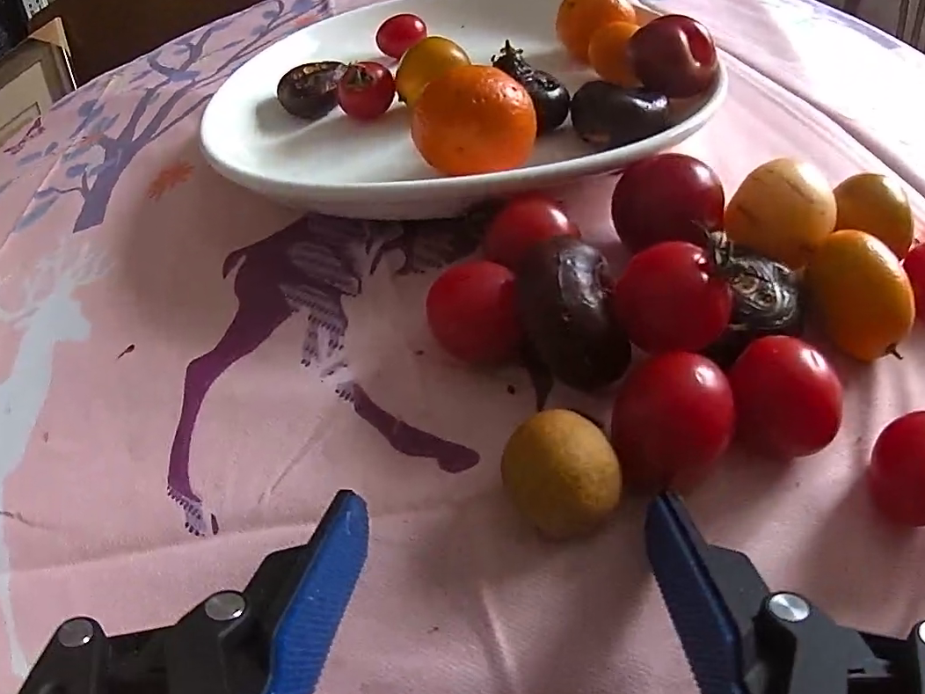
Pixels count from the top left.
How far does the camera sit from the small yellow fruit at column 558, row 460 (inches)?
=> 4.4 inches
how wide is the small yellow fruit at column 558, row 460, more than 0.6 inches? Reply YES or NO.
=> YES
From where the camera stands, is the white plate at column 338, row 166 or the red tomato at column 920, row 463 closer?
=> The red tomato
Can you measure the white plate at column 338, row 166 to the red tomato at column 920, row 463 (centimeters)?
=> 23.7 centimeters
